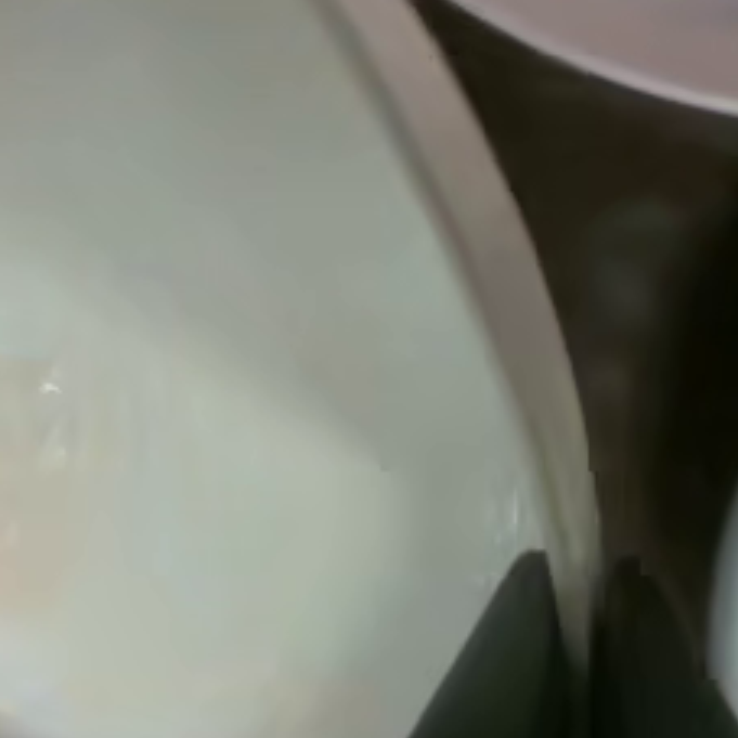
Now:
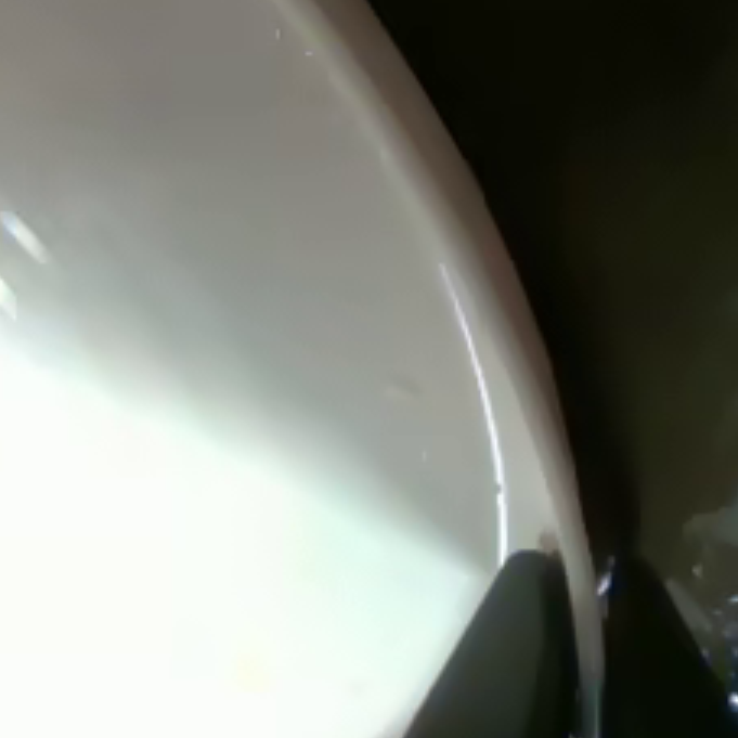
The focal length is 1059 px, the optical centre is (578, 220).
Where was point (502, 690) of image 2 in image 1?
on the gripper
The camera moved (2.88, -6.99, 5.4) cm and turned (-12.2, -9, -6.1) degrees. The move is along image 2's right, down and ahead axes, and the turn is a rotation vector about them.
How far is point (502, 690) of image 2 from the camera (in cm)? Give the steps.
Match in image 1: it moves with the camera, so can't triangulate
Estimated depth ≈ 6.7 cm
